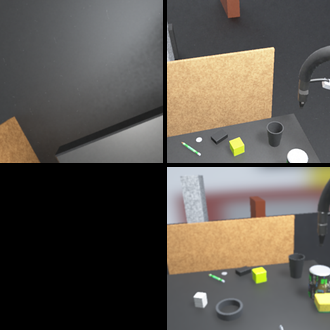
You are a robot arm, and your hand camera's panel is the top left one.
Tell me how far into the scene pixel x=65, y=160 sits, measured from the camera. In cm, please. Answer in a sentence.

Pixel x=65, y=160 sits 24.0 centimetres from the camera.

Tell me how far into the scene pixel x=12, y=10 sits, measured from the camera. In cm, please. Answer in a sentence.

Pixel x=12, y=10 sits 87.5 centimetres from the camera.

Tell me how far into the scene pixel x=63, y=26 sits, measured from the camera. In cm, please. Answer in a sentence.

Pixel x=63, y=26 sits 85.9 centimetres from the camera.

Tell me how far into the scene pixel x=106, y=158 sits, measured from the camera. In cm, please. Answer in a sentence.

Pixel x=106, y=158 sits 23.4 centimetres from the camera.

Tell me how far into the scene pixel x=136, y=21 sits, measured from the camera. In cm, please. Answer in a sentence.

Pixel x=136, y=21 sits 82.3 centimetres from the camera.

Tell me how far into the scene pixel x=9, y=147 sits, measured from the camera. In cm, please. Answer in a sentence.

Pixel x=9, y=147 sits 78.5 centimetres from the camera.

